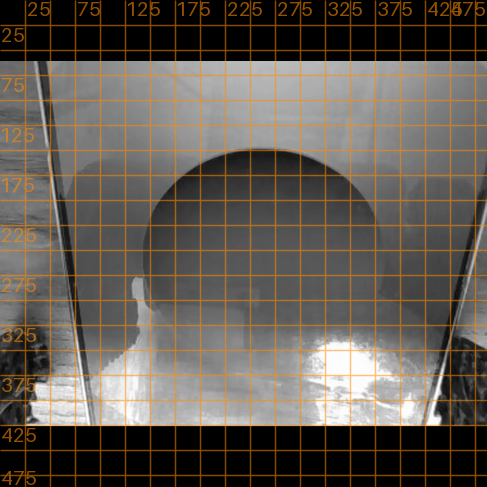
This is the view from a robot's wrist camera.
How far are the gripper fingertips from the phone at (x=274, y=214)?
0.038 metres
